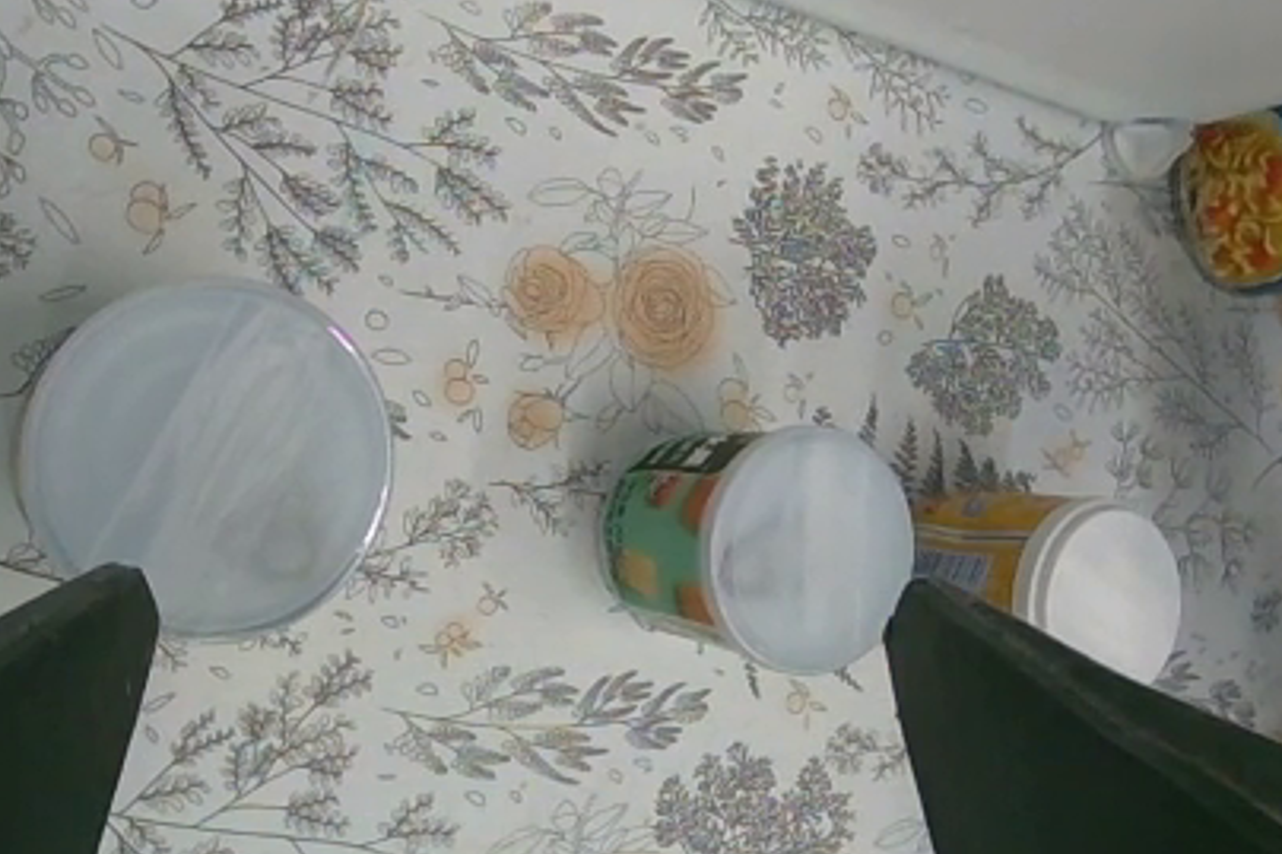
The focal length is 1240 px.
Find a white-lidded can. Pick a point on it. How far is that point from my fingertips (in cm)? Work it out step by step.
Where the fingertips would meet: pixel (506, 606), depth ≈ 14.9 cm
White-lidded can: pixel (201, 442), depth ≈ 24.8 cm
Forward = object depth - fingertip depth = 24.8 - 14.9 = 9.9 cm
Right of the fingertips ≈ -6.4 cm
Down from the fingertips ≈ -2.0 cm
Distance = √(forward² + right² + down²) = √(9.9² + (-6.4)² + (-2.0)²) = 12.0 cm
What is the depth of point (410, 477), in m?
0.358
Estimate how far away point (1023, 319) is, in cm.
46.1
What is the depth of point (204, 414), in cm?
24.8
